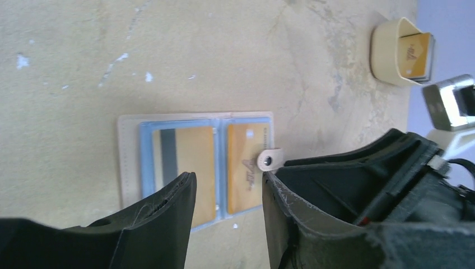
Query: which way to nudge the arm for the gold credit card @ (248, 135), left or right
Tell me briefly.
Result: With respect to the fingers, the gold credit card @ (248, 135) is located on the right.
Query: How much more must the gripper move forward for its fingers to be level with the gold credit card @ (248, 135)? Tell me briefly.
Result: The gripper's remaining advance to be level with the gold credit card @ (248, 135) is 7.8 cm.
